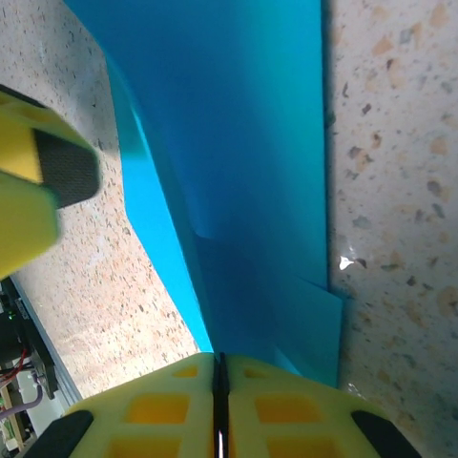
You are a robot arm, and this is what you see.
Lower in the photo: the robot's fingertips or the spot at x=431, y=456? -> The spot at x=431, y=456.
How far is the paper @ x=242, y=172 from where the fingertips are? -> Approximately 50 mm.
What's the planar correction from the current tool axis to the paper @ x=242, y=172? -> Right 5 mm, up 45 mm.
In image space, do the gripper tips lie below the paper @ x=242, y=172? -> Yes.
